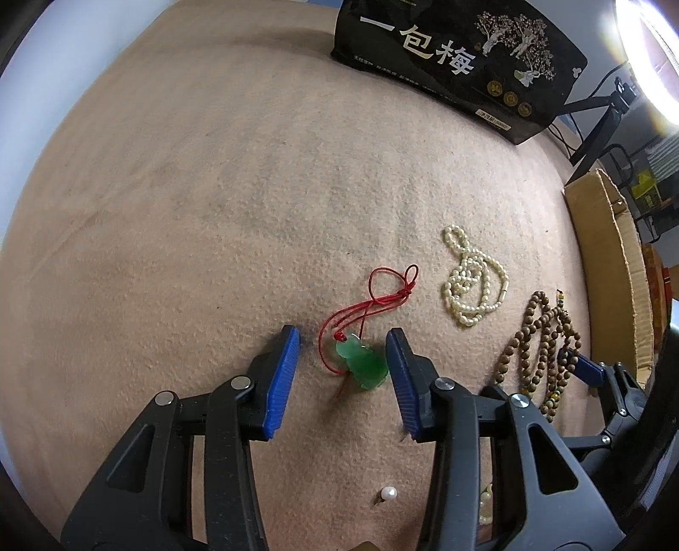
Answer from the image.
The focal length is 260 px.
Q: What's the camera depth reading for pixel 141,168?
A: approximately 11.7cm
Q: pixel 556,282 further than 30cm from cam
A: no
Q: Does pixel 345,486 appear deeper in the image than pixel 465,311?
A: no
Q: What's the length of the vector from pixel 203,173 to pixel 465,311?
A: approximately 17.1cm
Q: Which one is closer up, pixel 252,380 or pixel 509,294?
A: pixel 252,380
